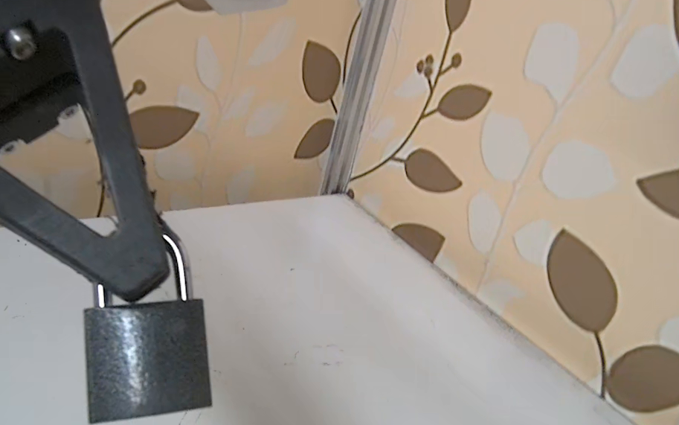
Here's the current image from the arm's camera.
* **range to the dark grey padlock near 146,365:** 0.122 metres
* **pixel 578,330 or the desk near 330,400 farther away:** pixel 578,330
* **pixel 555,3 camera distance:** 0.634 metres
* **extra depth of pixel 379,406 over pixel 120,287:** 0.334 metres
* **viewer distance to pixel 280,243:** 0.675 metres
